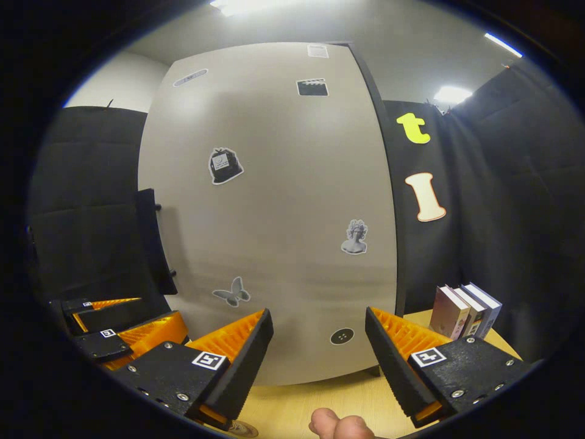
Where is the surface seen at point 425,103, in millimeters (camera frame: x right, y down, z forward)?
(962, -1022, 969)

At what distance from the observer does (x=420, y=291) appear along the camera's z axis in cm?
76.6

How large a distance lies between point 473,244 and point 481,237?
0.065 m

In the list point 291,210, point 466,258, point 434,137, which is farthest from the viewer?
point 434,137

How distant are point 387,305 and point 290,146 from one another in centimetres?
30.5

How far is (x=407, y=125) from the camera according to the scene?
0.975 metres

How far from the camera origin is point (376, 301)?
256 mm

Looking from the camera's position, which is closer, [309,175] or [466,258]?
[309,175]

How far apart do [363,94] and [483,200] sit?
3.042 feet

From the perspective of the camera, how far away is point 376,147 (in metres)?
0.247

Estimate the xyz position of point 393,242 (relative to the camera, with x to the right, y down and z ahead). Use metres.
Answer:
(0.146, 0.038, 0.256)

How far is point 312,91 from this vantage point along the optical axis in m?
0.232

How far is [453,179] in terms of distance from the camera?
2.732 feet

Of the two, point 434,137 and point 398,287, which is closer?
point 398,287

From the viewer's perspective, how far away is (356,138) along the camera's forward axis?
244 millimetres

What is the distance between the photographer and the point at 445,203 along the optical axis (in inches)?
32.22

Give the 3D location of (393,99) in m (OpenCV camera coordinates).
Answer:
(0.722, -1.050, 1.060)

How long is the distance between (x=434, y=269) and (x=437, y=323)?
0.482 m

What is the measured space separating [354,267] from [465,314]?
14.11 inches

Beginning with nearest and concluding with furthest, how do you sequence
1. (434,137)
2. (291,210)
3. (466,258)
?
(291,210) < (466,258) < (434,137)

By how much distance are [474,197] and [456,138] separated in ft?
1.498

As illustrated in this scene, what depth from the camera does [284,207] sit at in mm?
233
